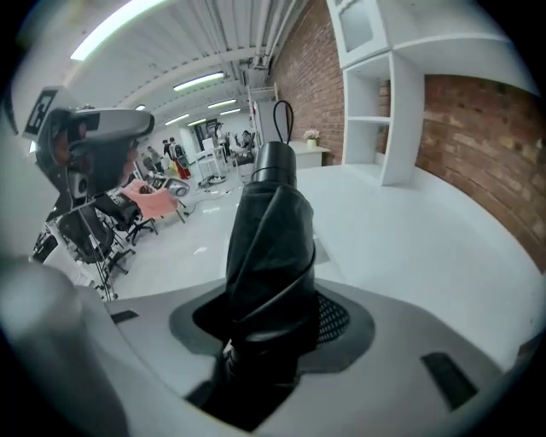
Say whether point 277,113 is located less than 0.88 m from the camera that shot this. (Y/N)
N.

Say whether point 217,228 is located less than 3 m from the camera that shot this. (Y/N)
Y.

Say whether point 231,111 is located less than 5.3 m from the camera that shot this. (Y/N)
Y.

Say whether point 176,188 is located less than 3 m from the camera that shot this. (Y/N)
Y.

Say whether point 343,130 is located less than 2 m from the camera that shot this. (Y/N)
Y.

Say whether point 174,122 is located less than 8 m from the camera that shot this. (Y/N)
Y.

